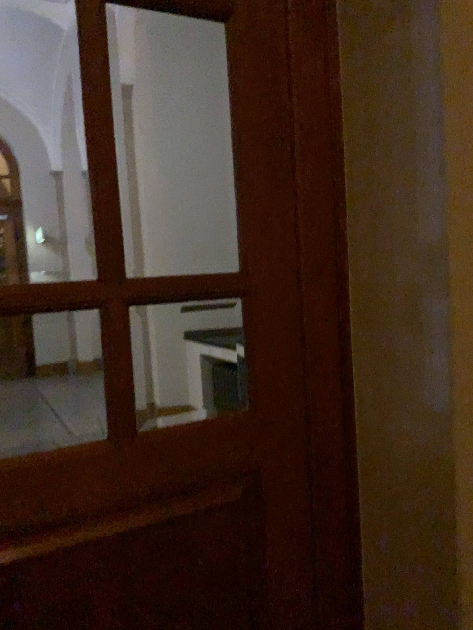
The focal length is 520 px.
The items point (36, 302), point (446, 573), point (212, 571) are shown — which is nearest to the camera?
point (36, 302)

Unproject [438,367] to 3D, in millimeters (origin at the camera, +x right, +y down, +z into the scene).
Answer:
(471, 136, 1216)

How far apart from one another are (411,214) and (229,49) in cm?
63

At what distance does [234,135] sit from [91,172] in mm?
382

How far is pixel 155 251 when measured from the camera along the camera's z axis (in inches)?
195

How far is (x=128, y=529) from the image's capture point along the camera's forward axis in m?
1.25

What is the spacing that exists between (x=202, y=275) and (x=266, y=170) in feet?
1.13

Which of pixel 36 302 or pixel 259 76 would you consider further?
pixel 259 76

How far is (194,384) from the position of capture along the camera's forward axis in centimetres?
487

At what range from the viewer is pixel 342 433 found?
4.90 feet

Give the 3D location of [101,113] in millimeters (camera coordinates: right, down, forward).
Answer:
(-305, -442, 1188)

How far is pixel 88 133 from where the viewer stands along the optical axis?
3.91 ft

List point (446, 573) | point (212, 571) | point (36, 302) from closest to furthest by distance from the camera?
1. point (36, 302)
2. point (446, 573)
3. point (212, 571)

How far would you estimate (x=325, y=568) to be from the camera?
148cm

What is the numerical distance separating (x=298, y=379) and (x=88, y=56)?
96 centimetres

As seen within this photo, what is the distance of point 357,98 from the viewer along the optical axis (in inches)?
54.0

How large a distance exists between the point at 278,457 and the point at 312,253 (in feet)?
1.85

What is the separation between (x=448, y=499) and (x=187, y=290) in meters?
0.78

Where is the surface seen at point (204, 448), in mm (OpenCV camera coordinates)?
(-78, 354, 1324)

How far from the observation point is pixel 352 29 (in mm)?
1362

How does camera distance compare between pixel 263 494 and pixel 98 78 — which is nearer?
pixel 98 78

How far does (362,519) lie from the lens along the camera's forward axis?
150cm
